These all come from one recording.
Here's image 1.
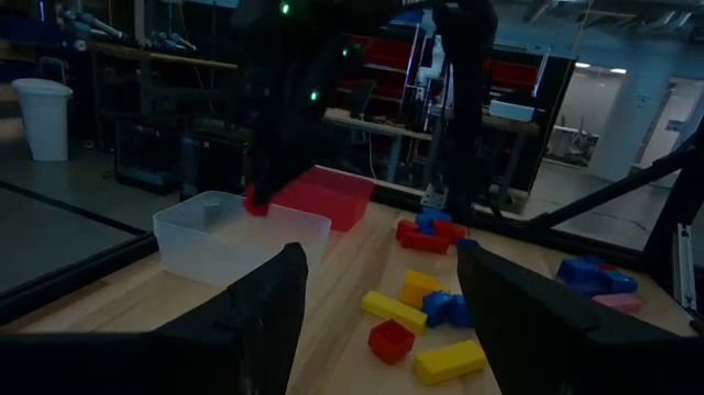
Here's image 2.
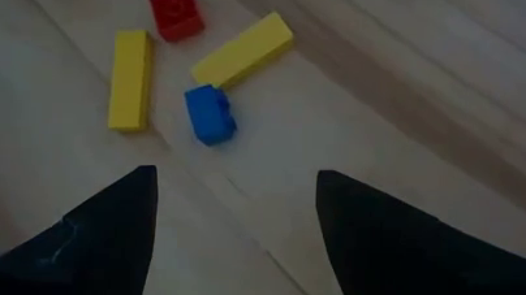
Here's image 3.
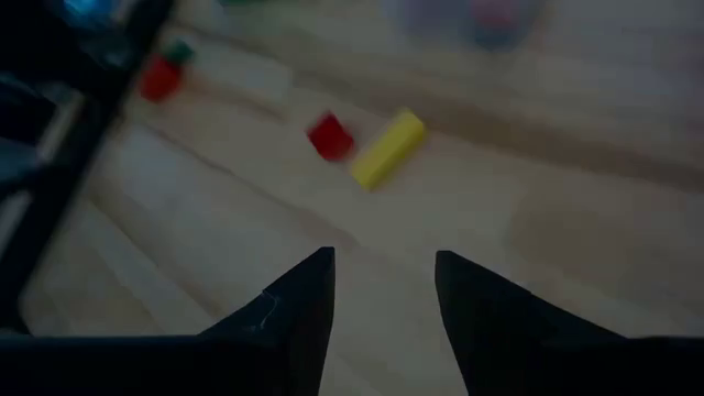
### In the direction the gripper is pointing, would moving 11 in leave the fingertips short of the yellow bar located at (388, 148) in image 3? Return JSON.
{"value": false}

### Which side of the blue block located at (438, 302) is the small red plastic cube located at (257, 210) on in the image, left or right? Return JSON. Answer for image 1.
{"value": "left"}

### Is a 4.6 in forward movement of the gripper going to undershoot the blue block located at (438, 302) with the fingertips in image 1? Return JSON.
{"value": true}

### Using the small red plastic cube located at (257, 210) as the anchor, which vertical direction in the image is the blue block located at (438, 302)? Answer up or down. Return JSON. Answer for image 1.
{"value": "down"}

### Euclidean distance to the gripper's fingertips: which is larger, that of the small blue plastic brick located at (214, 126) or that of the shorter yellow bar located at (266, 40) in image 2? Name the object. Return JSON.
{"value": "shorter yellow bar"}

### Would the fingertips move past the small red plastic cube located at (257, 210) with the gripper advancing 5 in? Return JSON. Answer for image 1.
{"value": false}

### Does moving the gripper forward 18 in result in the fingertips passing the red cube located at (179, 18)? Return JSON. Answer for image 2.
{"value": true}

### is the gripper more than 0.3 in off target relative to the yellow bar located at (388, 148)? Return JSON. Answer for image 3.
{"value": true}

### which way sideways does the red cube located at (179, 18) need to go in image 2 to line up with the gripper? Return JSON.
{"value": "right"}

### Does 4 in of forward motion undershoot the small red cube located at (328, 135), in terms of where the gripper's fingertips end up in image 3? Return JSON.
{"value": true}

